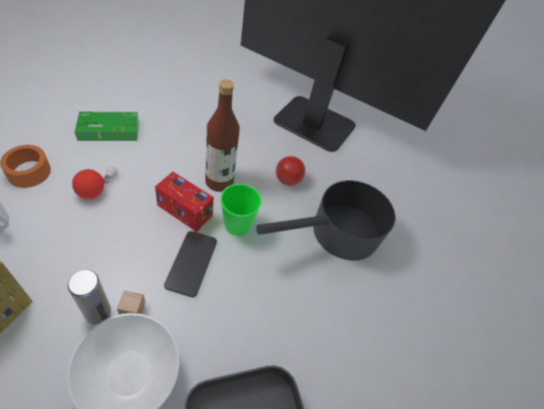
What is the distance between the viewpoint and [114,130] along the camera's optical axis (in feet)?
3.374

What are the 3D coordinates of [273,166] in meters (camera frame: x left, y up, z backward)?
(-0.001, 0.106, -1.086)

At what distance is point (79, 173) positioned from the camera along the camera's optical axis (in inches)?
34.88

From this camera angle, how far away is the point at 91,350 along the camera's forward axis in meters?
0.696

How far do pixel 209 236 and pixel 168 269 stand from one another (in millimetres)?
120

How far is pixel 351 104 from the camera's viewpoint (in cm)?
130.9

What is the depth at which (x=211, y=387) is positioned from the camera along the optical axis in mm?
715

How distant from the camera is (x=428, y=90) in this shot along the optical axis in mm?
972

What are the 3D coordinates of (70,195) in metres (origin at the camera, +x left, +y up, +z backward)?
(0.492, 0.021, -0.922)

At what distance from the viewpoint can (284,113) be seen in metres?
1.215

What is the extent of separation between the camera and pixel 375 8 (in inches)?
35.93

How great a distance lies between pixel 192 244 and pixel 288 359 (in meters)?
0.319

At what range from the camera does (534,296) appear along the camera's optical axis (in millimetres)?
957

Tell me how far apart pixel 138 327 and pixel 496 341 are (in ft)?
2.430

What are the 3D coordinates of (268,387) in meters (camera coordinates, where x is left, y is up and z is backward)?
(0.008, -0.340, -0.732)
